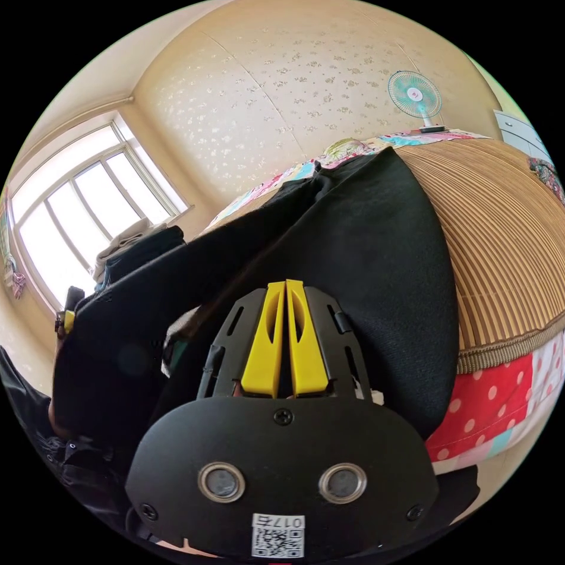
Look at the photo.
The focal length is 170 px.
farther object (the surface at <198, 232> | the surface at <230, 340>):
the surface at <198, 232>
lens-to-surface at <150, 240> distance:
46 centimeters
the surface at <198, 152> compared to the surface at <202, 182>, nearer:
the surface at <198, 152>
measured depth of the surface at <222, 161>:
149 centimeters
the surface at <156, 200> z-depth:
159 centimeters
